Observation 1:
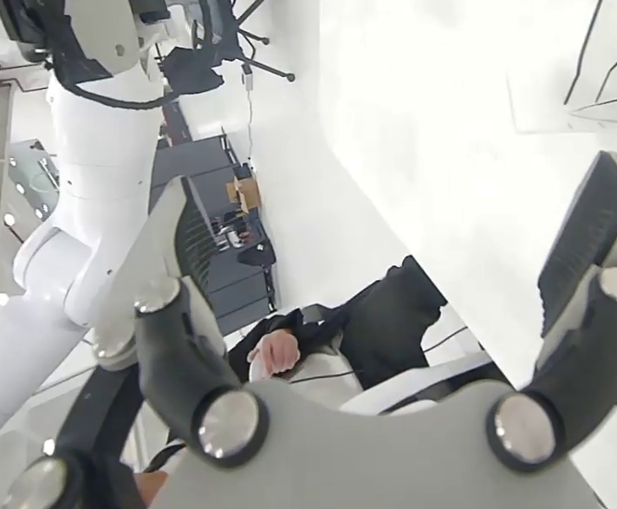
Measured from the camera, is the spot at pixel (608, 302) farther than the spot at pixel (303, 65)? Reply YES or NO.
NO.
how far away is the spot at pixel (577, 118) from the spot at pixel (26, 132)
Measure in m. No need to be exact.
6.80
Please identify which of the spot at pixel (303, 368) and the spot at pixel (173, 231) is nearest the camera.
spot at pixel (173, 231)
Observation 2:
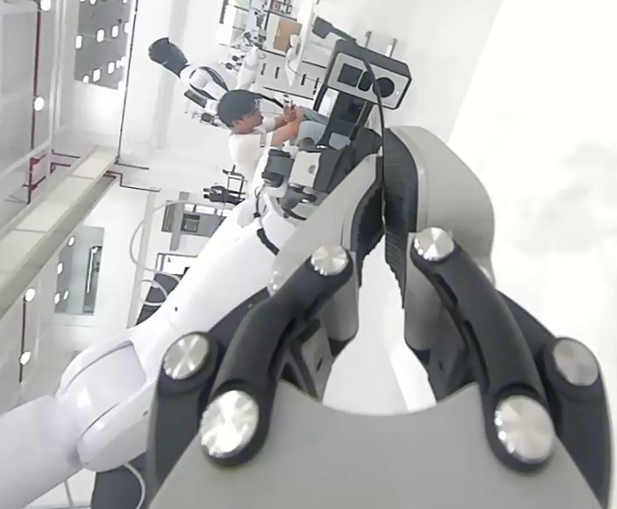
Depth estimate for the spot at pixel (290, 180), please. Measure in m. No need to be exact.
0.24
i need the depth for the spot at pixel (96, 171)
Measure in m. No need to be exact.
6.59
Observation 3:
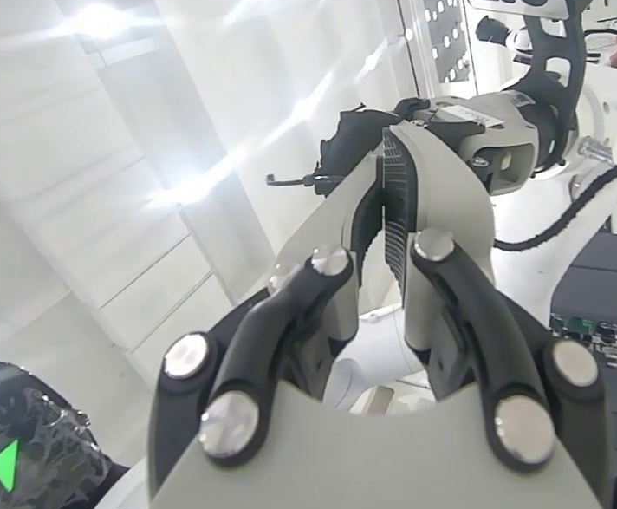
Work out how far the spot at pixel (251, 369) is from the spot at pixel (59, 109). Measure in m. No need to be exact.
4.04
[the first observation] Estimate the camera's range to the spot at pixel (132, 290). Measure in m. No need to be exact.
0.10
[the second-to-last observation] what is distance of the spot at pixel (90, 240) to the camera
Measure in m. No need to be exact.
6.70
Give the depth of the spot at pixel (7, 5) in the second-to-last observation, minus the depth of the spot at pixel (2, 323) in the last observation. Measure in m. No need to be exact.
1.18
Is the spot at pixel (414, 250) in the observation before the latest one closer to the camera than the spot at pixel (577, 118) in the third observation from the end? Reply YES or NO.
YES.
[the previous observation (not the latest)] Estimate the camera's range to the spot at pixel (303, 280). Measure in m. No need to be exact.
0.09
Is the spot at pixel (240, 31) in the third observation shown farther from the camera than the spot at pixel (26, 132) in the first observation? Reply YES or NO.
NO.
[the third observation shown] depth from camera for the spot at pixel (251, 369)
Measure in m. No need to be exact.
0.08
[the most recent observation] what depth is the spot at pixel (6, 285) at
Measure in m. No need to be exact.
3.60
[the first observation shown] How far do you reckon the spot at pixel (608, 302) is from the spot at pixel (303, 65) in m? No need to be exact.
2.46
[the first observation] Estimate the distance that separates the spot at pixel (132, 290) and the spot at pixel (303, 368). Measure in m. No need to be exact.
1.00
